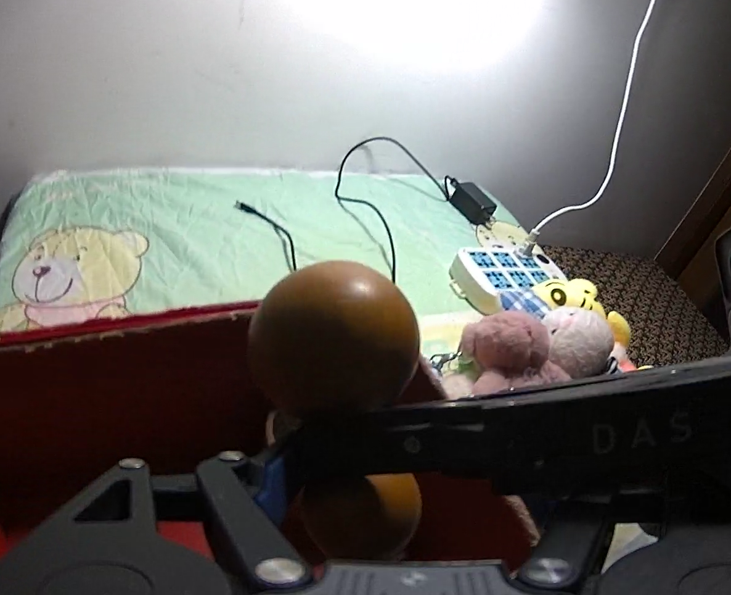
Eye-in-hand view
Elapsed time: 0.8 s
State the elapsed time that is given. The elapsed time is 0.8 s.
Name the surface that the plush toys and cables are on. A green sheet with a cartoon bear print
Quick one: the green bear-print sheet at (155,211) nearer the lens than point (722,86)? Yes.
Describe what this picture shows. A black gripper is at a brown ball by a red box, with plush toys, cables and a power strip on a green bear-print sheet behind it.
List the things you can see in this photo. There are two brown balls, a red box, plush toys, a white power strip, a black adapter with cables, a green bear-print sheet and a black gripper.
